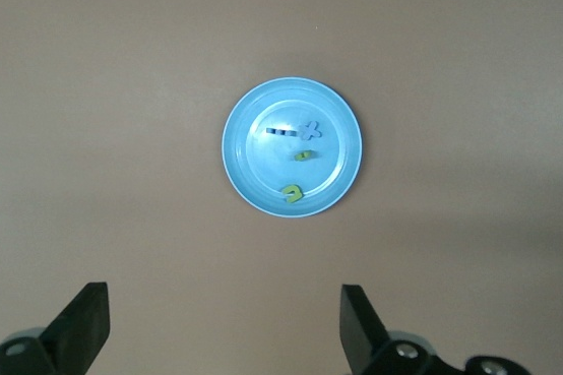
Query: Planning a pinch grasp on the blue plate located at column 293, row 147: how wide is it, in cm?
Result: 20.2
Query: camera to the blue plate located at column 293, row 147 distance pls
Report lengths in cm.
Result: 57.7
